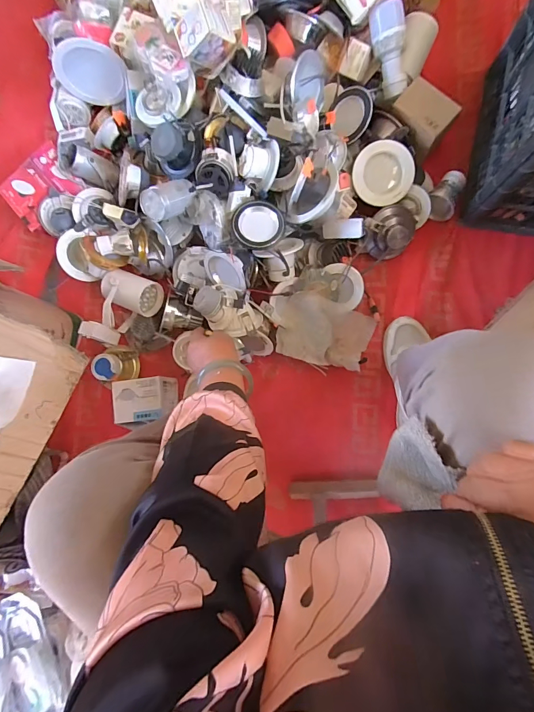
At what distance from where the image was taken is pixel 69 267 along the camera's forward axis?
2.487ft

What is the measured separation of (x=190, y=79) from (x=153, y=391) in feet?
1.883

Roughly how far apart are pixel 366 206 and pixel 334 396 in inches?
15.03

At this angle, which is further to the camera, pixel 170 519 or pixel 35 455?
pixel 35 455

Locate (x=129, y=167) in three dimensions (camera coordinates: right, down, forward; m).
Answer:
(-0.253, -0.347, 0.677)

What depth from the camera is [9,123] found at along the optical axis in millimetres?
894

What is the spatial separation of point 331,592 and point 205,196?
631mm

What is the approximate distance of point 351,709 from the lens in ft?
0.488

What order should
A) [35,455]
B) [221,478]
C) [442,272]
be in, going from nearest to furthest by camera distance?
[221,478] → [35,455] → [442,272]

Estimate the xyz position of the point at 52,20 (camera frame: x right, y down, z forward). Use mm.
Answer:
(-458, -715, 783)

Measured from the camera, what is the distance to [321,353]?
736mm

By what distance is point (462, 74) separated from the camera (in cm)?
76.5

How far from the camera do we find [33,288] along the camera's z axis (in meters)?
0.858

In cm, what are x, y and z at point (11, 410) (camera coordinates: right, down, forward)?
(-33.1, 7.0, 47.6)

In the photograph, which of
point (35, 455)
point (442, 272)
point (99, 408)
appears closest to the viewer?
point (35, 455)

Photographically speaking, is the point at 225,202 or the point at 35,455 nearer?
the point at 35,455

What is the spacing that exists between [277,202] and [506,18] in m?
0.650

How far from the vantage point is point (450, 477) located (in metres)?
0.305

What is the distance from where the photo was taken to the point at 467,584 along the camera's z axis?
0.605 feet

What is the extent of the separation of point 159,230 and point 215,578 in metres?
0.654

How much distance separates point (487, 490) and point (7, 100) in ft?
4.067

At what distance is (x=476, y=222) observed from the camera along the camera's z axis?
2.410 ft

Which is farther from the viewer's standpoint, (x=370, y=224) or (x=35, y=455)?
(x=370, y=224)
